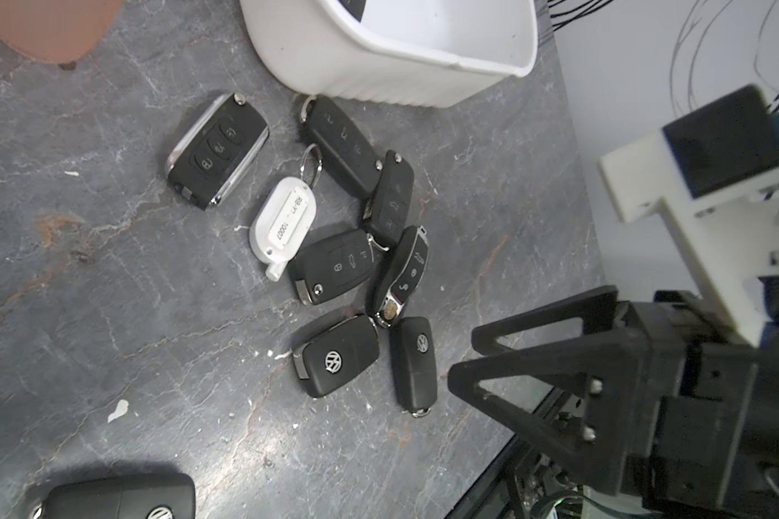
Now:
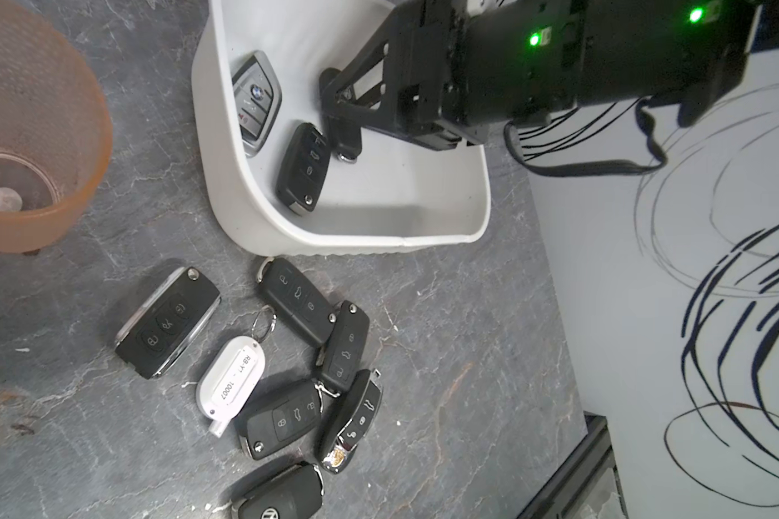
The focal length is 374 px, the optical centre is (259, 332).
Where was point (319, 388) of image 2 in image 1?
[369, 240]
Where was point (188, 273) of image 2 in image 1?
[234, 97]
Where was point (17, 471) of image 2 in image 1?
[83, 300]
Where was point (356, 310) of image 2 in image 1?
[401, 159]
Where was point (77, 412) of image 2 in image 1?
[134, 245]
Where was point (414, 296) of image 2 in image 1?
[451, 160]
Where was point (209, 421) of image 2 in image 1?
[265, 266]
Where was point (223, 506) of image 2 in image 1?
[284, 354]
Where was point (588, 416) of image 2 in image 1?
hidden
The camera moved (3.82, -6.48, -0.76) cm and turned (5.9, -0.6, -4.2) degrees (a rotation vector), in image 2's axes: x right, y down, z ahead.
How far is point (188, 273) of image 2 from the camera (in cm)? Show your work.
In image 1: (234, 97)
Lens distortion: small, but non-square pixels can throw off triangulation
Estimated depth ≈ 21.9 cm
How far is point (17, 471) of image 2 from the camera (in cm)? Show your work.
In image 1: (83, 300)
Lens distortion: small, but non-square pixels can throw off triangulation
Estimated depth ≈ 18.0 cm
